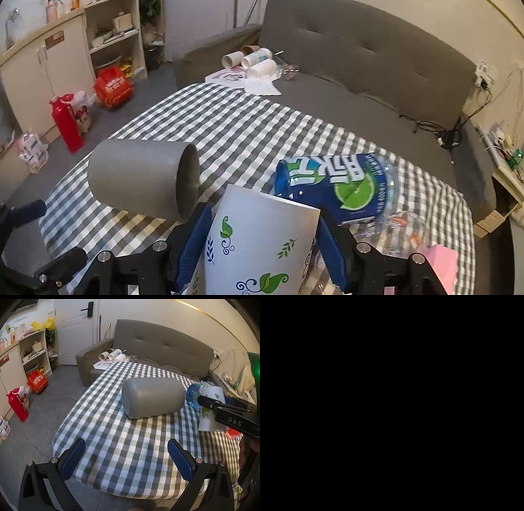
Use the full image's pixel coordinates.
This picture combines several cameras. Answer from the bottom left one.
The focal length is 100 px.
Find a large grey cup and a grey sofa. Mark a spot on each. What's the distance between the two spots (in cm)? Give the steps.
Large grey cup: pixel (152, 397), depth: about 14.2 cm
Grey sofa: pixel (162, 348), depth: about 85.6 cm
Gap across the image: about 72.3 cm
Depth gap = 85.6 - 14.2 = 71.4 cm
Distance = sqrt(gap across the image^2 + depth gap^2) = sqrt(72.3^2 + 71.4^2) = 101.6 cm
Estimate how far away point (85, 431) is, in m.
0.152
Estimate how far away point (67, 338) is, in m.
1.066
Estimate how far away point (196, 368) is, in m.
0.855
